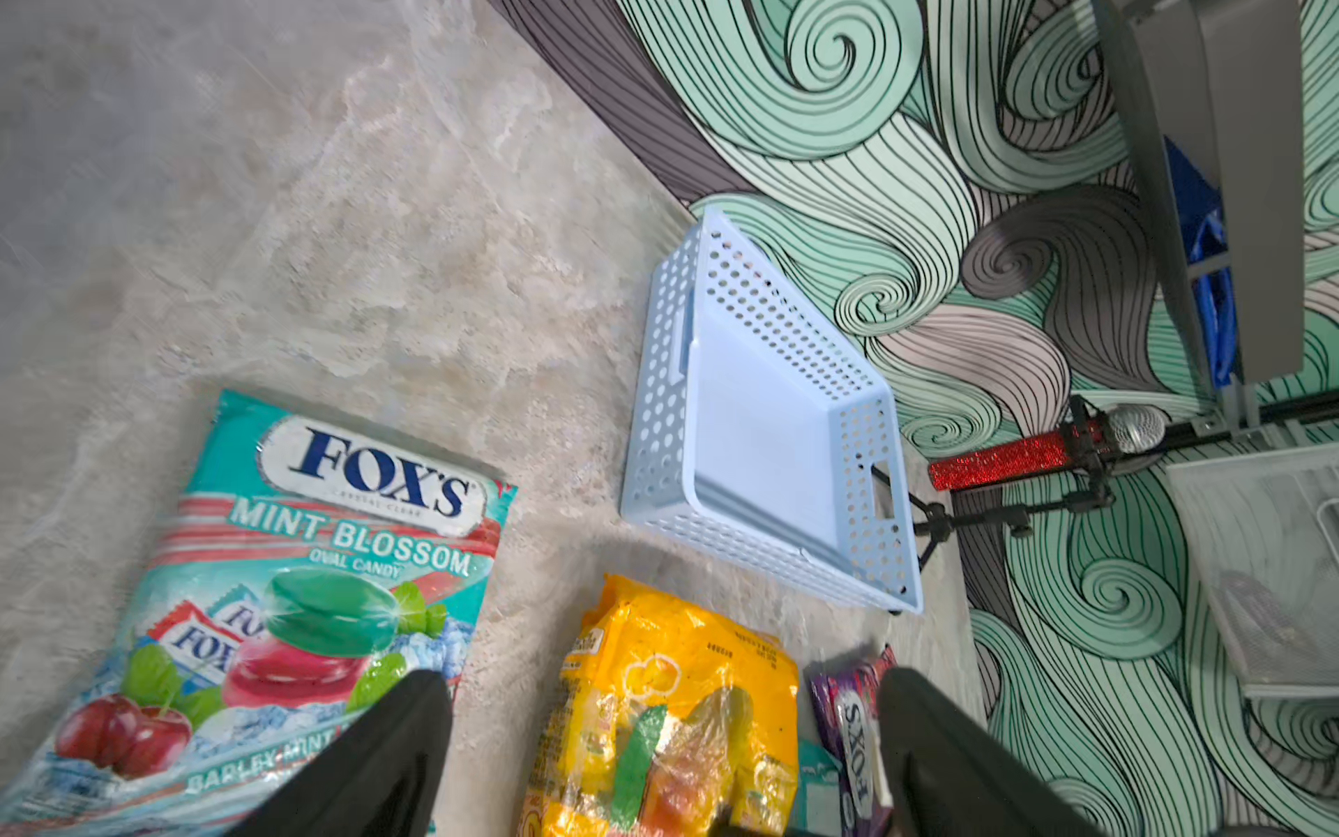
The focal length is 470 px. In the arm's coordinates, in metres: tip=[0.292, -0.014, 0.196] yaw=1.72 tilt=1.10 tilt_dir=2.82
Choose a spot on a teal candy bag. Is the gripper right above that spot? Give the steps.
Teal candy bag: pixel (314, 585)
Where the gripper would land: (393, 677)
Offset right in the image ≈ -0.045 m
Offset up in the image ≈ 0.033 m
Image right, in the arm's axes = (cos(yaw), sin(yaw)) = (cos(1.72), sin(1.72)) = (-0.149, 0.989)
Image up, in the arm's axes = (-sin(yaw), cos(yaw)) = (-0.989, -0.149)
Move = offset right · image right + offset up · image up = -0.045 · (-0.149, 0.989) + 0.033 · (-0.989, -0.149) = (-0.026, -0.049) m
Goal = tip + move = (0.292, -0.014) + (-0.026, -0.049) = (0.266, -0.063) m
Distance to move = √((-0.026)² + (-0.049)²) = 0.055 m
Lined up (within 0.02 m)? 0.055 ≥ 0.02, so no
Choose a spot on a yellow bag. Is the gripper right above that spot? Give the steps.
Yellow bag: pixel (667, 739)
Where the gripper would land: (393, 677)
Offset right in the image ≈ 0.132 m
Offset up in the image ≈ -0.030 m
Image right, in the arm's axes = (cos(yaw), sin(yaw)) = (cos(1.72), sin(1.72)) = (-0.149, 0.989)
Image up, in the arm's axes = (-sin(yaw), cos(yaw)) = (-0.989, -0.149)
Move = offset right · image right + offset up · image up = 0.132 · (-0.149, 0.989) + (-0.030) · (-0.989, -0.149) = (0.010, 0.135) m
Goal = tip + move = (0.292, -0.014) + (0.010, 0.135) = (0.302, 0.121) m
Distance to move = √(0.010² + 0.135²) = 0.135 m
Lined up (within 0.02 m)? 0.135 ≥ 0.02, so no
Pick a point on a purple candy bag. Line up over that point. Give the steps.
Purple candy bag: pixel (844, 692)
Where the gripper would land: (393, 677)
Offset right in the image ≈ 0.388 m
Offset up in the image ≈ -0.018 m
Image right, in the arm's axes = (cos(yaw), sin(yaw)) = (cos(1.72), sin(1.72)) = (-0.149, 0.989)
Image up, in the arm's axes = (-sin(yaw), cos(yaw)) = (-0.989, -0.149)
Move = offset right · image right + offset up · image up = 0.388 · (-0.149, 0.989) + (-0.018) · (-0.989, -0.149) = (-0.040, 0.386) m
Goal = tip + move = (0.292, -0.014) + (-0.040, 0.386) = (0.252, 0.372) m
Distance to move = √((-0.040)² + 0.386²) = 0.388 m
Lined up before moving (within 0.02 m)? 0.388 ≥ 0.02, so no
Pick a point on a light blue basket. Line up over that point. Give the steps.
Light blue basket: pixel (764, 420)
Where the gripper would land: (393, 677)
Offset right in the image ≈ 0.314 m
Offset up in the image ≈ 0.228 m
Image right, in the arm's axes = (cos(yaw), sin(yaw)) = (cos(1.72), sin(1.72)) = (-0.149, 0.989)
Image up, in the arm's axes = (-sin(yaw), cos(yaw)) = (-0.989, -0.149)
Move = offset right · image right + offset up · image up = 0.314 · (-0.149, 0.989) + 0.228 · (-0.989, -0.149) = (-0.272, 0.277) m
Goal = tip + move = (0.292, -0.014) + (-0.272, 0.277) = (0.020, 0.263) m
Distance to move = √((-0.272)² + 0.277²) = 0.388 m
Lined up before moving (within 0.02 m)? 0.388 ≥ 0.02, so no
